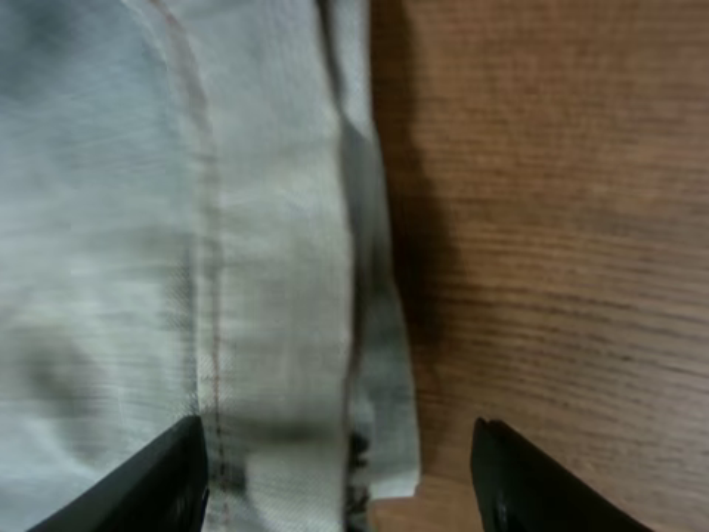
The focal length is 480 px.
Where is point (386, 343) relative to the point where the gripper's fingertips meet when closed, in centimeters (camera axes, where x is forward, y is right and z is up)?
(2.0, 0.9, 1.6)

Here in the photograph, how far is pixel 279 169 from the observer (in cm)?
10.4

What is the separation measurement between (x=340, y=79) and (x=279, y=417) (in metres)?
0.08

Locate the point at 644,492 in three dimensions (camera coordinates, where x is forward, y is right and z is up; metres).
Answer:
(0.114, 0.069, -0.054)

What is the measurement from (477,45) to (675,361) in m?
0.08

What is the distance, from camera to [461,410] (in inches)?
4.71

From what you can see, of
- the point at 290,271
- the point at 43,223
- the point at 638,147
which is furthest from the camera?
the point at 43,223

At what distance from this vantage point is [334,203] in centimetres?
10.3

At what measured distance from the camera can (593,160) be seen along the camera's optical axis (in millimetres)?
90

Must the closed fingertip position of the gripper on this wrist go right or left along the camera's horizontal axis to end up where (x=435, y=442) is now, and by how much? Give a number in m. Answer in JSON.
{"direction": "right", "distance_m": 0.022}

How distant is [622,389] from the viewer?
0.11 meters

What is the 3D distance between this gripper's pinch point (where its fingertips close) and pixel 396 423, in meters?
0.03

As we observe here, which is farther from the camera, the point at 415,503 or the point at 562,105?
the point at 415,503

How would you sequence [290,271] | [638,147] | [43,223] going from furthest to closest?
[43,223]
[290,271]
[638,147]

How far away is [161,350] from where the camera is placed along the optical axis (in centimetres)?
13.4

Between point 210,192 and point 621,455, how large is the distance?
0.11 metres

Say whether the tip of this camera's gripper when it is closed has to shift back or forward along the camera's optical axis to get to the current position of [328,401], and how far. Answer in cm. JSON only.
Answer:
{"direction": "forward", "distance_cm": 2.1}

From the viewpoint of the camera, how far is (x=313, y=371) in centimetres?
11.5

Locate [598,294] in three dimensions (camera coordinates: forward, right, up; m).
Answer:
(0.099, 0.051, -0.006)

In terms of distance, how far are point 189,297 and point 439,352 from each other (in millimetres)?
64

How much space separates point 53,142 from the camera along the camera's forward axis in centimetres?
12.1

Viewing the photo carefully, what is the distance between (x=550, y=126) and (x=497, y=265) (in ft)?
0.10

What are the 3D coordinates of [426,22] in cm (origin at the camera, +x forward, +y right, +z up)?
(8.9, 1.3, 4.5)

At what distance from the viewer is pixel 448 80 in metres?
0.09

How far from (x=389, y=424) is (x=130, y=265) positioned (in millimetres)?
80

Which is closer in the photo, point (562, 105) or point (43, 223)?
point (562, 105)
